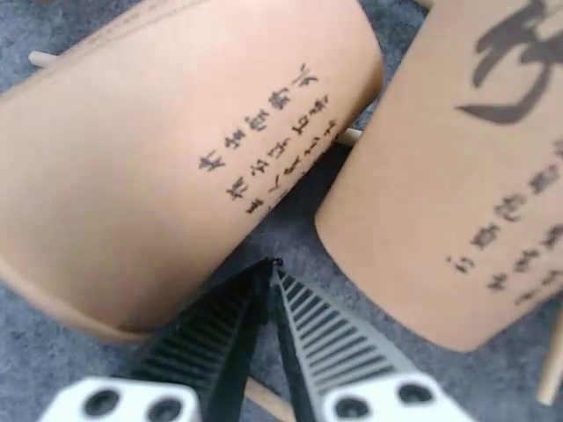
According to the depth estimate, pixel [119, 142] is 3.3 in from the camera.
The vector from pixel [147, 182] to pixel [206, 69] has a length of 1.1 in.
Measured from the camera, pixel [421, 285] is 3.2 in away.
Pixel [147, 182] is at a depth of 3.1 in.
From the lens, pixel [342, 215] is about 3.7 in away.
